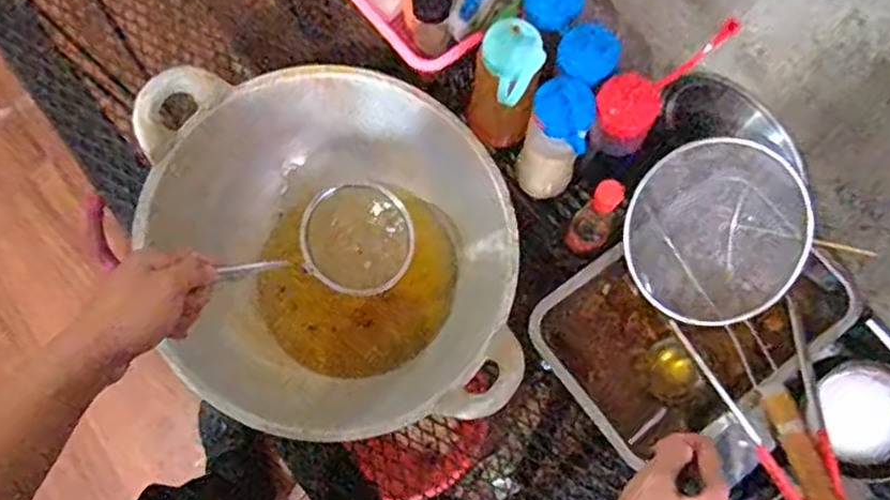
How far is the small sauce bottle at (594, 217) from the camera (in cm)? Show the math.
Opposite edges: (617, 180), (576, 254)
Real size ≈ 8.6 cm
Apparent size = √((617 - 576)² + (254 - 180)²) = 85 px
Focal length ≈ 700 px
Depth = focal length × real size / apparent size = 700 × 8.6 / 85 = 70.8 cm
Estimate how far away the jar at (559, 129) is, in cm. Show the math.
Opposite edges: (571, 77), (537, 200)
Real size ≈ 13.6 cm
Apparent size = √((571 - 537)² + (200 - 77)²) = 128 px
Depth = focal length × real size / apparent size = 700 × 13.6 / 128 = 74.4 cm
